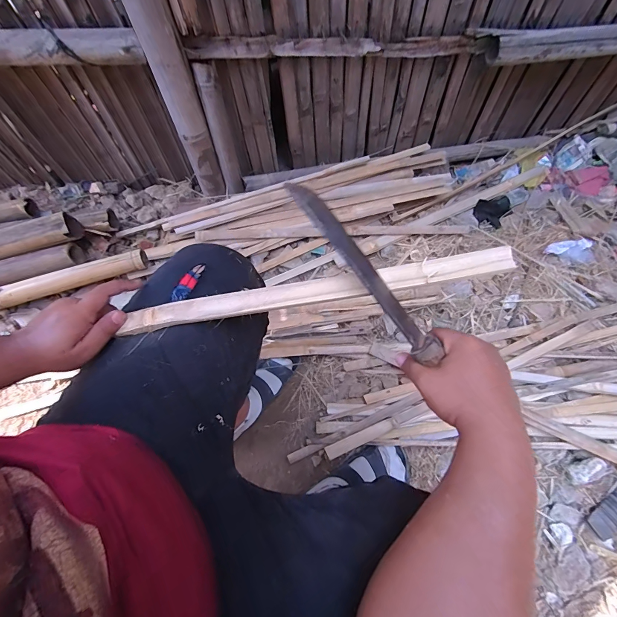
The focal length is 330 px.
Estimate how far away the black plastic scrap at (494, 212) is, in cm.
96.9
